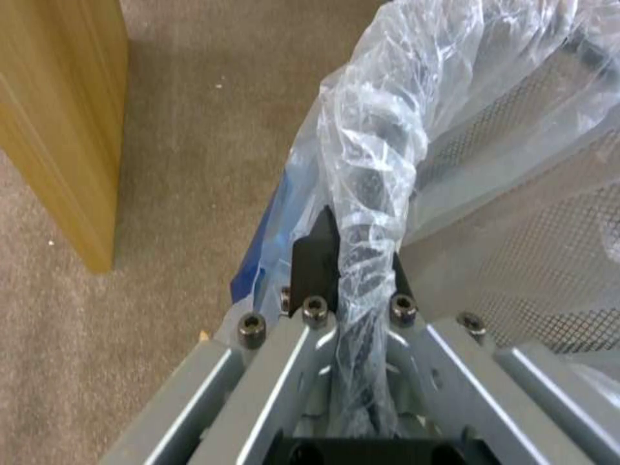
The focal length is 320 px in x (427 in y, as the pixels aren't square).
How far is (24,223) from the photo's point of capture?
42.3cm

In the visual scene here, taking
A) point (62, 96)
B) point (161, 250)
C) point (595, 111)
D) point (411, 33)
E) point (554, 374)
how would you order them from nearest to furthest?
1. point (554, 374)
2. point (411, 33)
3. point (595, 111)
4. point (62, 96)
5. point (161, 250)

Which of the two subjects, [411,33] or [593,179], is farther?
[593,179]

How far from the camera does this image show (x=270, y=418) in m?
0.069

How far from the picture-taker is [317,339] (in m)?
0.098

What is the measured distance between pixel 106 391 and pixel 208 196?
0.236m

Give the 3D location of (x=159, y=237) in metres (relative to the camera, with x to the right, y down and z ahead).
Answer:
(-0.214, 0.004, 0.450)

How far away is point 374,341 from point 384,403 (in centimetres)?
1.4

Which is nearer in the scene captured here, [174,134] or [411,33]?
[411,33]

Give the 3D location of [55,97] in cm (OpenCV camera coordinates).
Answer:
(-25.0, -10.0, 30.7)

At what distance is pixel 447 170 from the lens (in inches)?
7.61

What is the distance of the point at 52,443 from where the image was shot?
0.337 meters

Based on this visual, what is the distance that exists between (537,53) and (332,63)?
0.556 m

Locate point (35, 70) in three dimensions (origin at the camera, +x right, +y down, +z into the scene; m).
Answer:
(-0.242, -0.108, 0.276)

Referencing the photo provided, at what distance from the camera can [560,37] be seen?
147mm

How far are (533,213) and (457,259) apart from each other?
51mm

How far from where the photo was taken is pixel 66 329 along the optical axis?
0.382 m

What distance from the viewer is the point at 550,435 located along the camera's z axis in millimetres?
61

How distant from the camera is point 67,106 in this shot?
33.1 centimetres

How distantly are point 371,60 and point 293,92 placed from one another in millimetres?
515

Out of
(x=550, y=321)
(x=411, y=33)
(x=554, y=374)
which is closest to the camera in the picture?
(x=554, y=374)

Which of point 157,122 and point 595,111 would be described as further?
point 157,122

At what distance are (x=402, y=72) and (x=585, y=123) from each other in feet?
0.393
